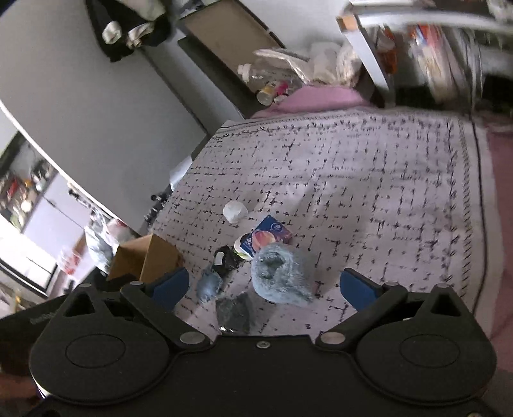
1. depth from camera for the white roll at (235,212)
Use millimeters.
466
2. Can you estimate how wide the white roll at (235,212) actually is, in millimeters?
46
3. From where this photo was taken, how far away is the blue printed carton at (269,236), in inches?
14.7
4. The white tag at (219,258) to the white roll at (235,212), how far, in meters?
0.097
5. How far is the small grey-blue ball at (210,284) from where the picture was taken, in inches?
15.8
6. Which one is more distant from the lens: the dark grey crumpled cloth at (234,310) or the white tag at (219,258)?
white tag
